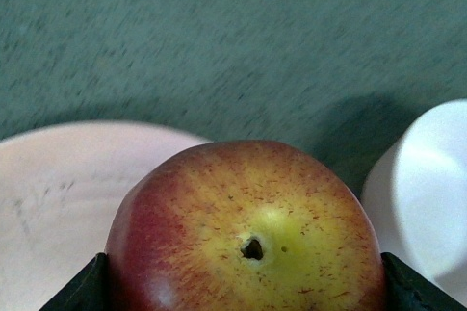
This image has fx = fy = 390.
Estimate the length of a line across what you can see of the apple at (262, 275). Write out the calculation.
Real span: about 6.5 cm
Endpoints: (109, 282), (383, 271)
Span in the image = sqrt((383 - 109)^2 + (282 - 271)^2) = 274 px
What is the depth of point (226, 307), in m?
0.079
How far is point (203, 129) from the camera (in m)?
0.217
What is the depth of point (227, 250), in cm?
8.4
